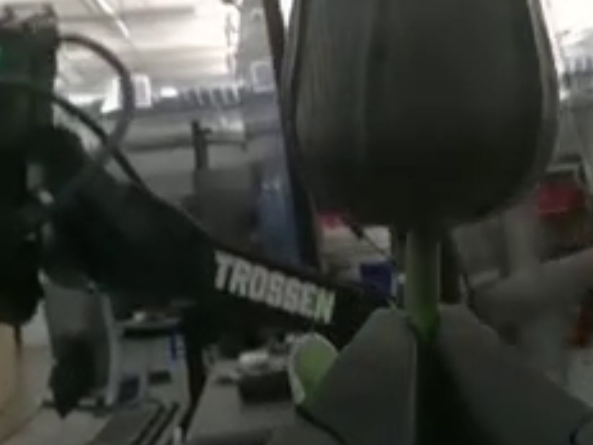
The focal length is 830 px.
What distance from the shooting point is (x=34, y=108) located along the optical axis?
0.427 metres

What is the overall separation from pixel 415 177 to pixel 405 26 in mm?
18

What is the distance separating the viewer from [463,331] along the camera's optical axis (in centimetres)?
9.7

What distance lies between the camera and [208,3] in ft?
16.438

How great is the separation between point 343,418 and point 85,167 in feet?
1.207

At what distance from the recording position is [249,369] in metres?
1.300

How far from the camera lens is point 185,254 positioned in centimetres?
46.6

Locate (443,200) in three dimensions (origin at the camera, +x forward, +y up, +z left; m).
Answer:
(0.100, 0.003, -0.018)

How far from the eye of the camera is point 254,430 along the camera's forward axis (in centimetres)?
96.2

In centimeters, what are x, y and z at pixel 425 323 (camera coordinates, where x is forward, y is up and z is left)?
(10.0, -1.2, -1.6)

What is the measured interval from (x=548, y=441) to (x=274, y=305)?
0.439 meters

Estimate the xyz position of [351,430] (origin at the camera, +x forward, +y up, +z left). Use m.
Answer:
(0.071, -0.018, -0.005)

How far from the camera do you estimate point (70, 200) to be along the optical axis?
421 mm

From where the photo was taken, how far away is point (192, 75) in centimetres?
505.1

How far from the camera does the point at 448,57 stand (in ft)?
0.314
